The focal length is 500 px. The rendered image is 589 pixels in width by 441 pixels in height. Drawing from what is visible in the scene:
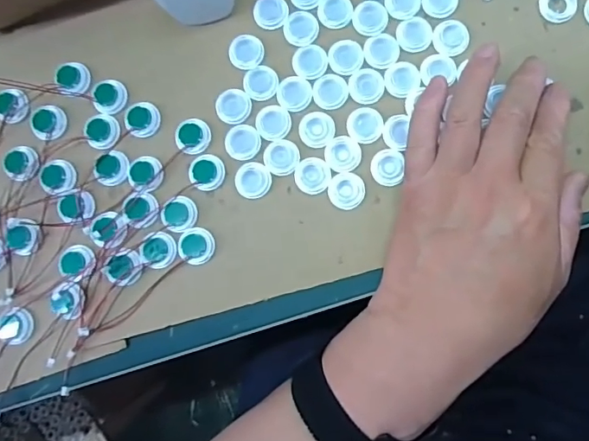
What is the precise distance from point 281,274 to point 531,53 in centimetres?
21.2

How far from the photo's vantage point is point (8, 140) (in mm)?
350

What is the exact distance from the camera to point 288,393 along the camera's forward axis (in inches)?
11.41

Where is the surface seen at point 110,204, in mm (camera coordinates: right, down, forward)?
(-118, -11, 339)

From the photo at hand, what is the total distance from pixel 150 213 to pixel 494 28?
0.817ft

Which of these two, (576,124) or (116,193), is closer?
(576,124)

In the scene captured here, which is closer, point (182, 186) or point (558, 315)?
point (182, 186)

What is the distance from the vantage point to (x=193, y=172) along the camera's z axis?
0.32 m

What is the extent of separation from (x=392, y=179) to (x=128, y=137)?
0.569ft

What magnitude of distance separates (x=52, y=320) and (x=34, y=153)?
0.355 ft

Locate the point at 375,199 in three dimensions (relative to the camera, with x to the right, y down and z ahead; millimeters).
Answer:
(52, -13, 308)

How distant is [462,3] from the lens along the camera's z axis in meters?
0.30

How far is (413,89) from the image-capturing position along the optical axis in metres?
0.30

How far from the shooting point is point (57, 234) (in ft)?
1.11

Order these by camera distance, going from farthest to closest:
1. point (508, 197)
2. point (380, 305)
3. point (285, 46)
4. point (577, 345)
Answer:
point (577, 345) > point (285, 46) > point (380, 305) > point (508, 197)

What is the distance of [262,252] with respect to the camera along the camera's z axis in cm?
32.0

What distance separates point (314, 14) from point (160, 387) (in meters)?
0.88

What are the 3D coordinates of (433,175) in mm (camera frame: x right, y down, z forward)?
(78, -25, 268)

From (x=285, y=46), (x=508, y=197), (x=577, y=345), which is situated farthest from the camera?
(x=577, y=345)

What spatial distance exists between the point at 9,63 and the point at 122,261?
16.3 centimetres

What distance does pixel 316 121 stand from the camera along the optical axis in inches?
12.38

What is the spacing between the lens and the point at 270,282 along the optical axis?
0.32 metres
